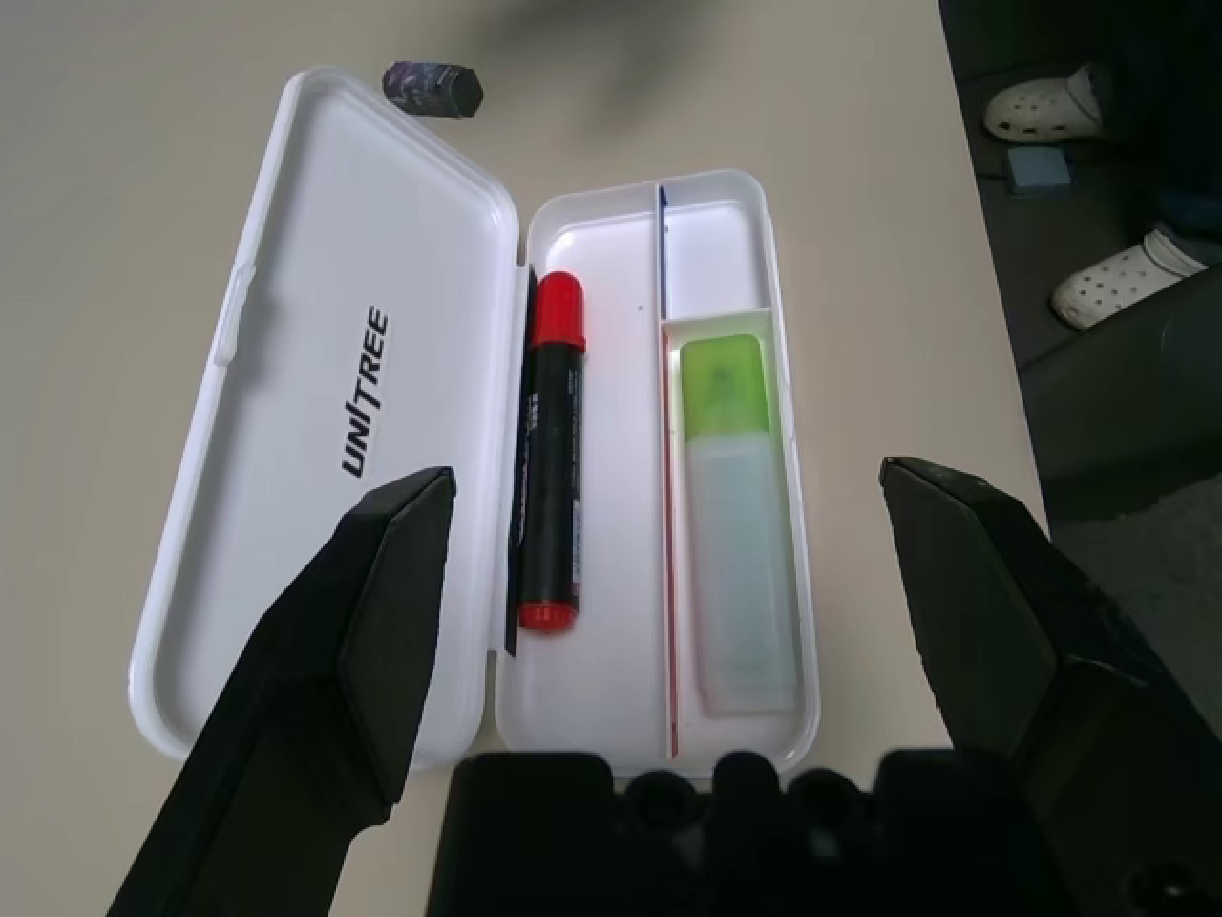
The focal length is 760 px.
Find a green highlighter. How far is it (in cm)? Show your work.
Position in the image: (736, 478)
Edge pixels: (725, 338), (751, 711)
Size in pixels = sqrt((751 - 725)^2 + (711 - 338)^2) = 374 px
Real size ≈ 11.8 cm
Depth = focal length * real size / size in pixels = 760 * 11.8 / 374 = 24.0 cm
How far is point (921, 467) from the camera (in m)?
0.113
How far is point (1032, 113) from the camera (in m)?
1.054
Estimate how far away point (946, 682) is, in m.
0.101
